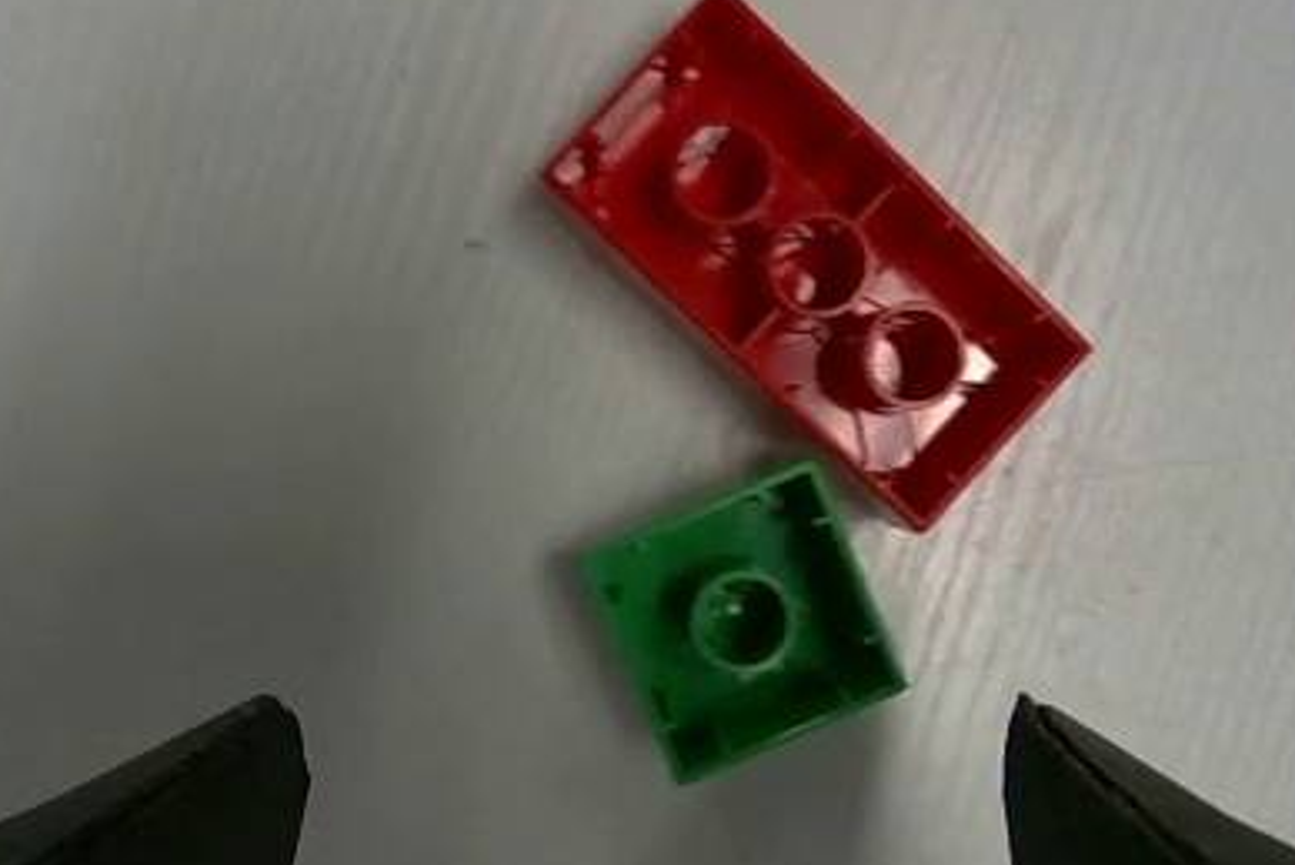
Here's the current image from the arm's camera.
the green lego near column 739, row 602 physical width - 0.031 meters.
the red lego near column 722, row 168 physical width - 0.031 meters.
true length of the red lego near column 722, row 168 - 0.062 meters.
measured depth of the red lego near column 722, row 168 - 0.158 meters.
